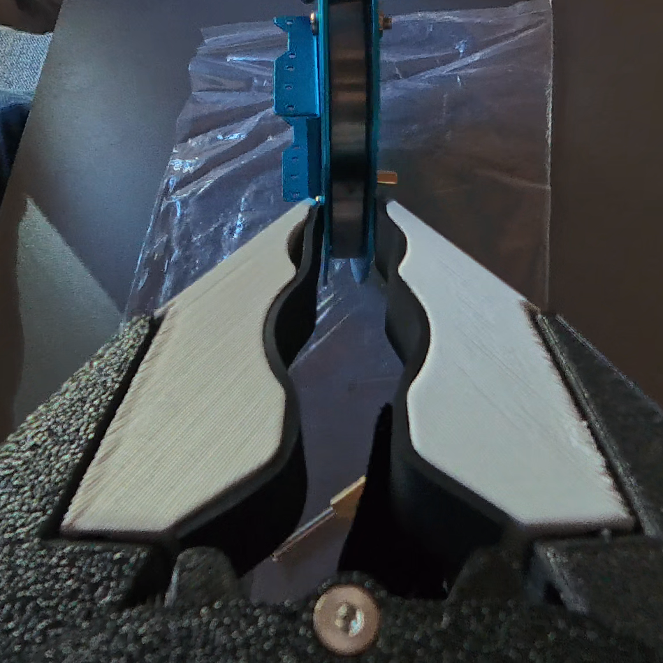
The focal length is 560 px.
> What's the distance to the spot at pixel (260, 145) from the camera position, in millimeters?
About 256mm
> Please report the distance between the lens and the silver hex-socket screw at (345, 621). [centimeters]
About 5.7cm
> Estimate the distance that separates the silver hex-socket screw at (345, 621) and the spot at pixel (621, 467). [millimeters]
About 39mm
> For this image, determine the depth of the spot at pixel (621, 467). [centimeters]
About 7.1cm
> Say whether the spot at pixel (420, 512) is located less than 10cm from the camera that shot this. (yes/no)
Yes
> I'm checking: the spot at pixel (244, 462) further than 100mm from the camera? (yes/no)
No
